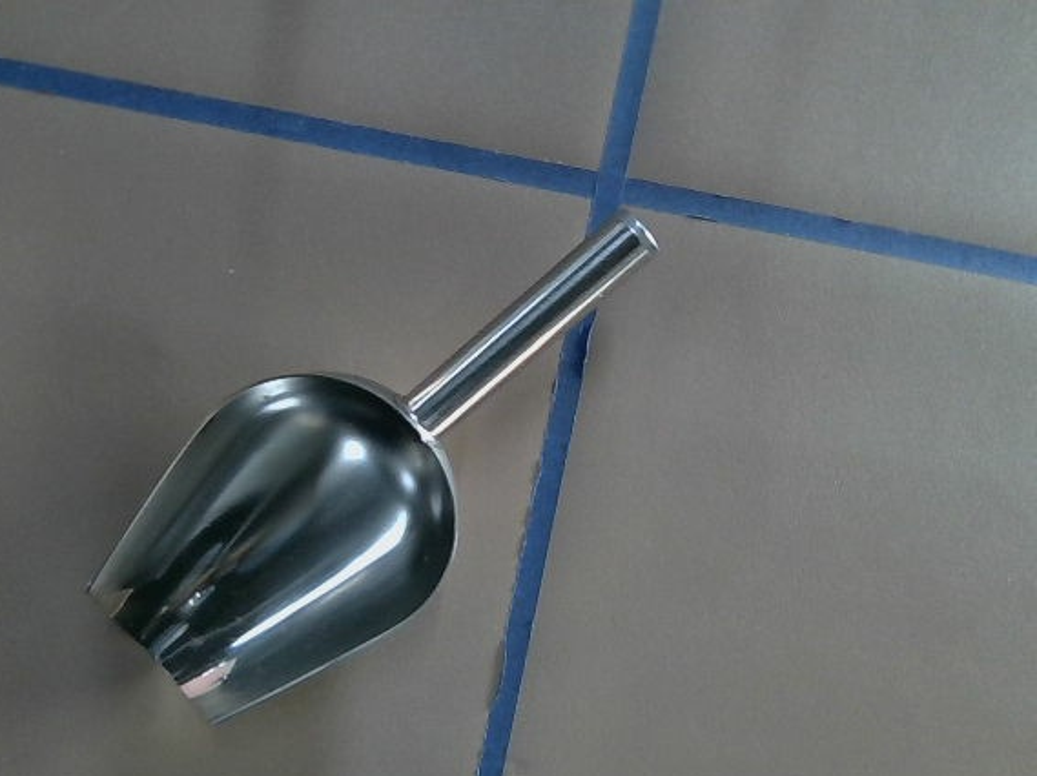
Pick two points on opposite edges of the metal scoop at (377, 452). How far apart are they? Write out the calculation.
Physical span ~ 23.7 cm
Opposite edges: (159, 664), (624, 212)
Span in pixels = sqrt((624 - 159)**2 + (664 - 212)**2) = 648 px
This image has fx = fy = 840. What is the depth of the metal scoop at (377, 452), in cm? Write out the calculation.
Depth = focal length * physical span / span in pixels = 840 * 23.7 / 648 = 30.7 cm
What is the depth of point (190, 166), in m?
0.315
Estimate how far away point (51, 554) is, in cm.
32.9
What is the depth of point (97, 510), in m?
0.328
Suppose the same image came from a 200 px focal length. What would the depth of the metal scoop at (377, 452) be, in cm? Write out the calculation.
Depth = focal length * physical span / span in pixels = 200 * 23.7 / 648 = 7.3 cm
